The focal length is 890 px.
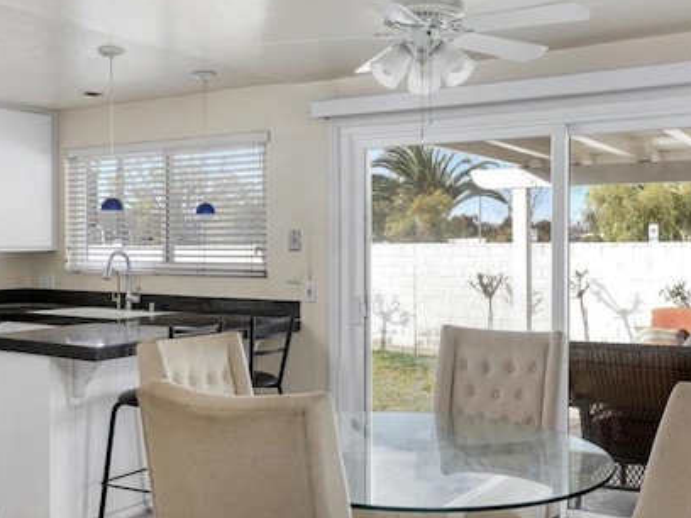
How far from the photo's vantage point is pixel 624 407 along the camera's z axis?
4.18 meters

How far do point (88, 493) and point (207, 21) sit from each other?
2185 mm

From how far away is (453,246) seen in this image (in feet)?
15.2

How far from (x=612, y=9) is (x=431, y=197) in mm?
1483

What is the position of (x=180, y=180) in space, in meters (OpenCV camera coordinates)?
(-1.06, -0.50, 5.62)

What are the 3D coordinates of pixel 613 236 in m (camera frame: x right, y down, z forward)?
(1.23, -0.11, 4.17)

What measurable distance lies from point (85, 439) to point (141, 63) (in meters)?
1.92

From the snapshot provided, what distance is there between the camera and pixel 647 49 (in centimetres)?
404

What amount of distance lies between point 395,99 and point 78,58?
1.62 m

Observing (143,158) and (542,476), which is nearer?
(542,476)

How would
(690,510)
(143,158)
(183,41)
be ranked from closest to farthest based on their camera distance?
1. (690,510)
2. (183,41)
3. (143,158)

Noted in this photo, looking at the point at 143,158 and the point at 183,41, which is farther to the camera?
the point at 143,158

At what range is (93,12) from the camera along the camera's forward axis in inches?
134

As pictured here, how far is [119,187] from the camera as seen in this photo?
232 inches

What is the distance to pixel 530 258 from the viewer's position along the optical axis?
4.38 m

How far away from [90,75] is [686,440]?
12.5 feet

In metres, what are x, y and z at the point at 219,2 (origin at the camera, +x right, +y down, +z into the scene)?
(-0.48, -0.97, 3.32)

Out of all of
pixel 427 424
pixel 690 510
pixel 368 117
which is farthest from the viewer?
pixel 368 117

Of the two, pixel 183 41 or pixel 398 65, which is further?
pixel 183 41

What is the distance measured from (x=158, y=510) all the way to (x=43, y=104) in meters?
4.36

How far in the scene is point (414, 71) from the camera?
276 centimetres

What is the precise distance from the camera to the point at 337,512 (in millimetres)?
1864

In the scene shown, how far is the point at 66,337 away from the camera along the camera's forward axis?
397 cm
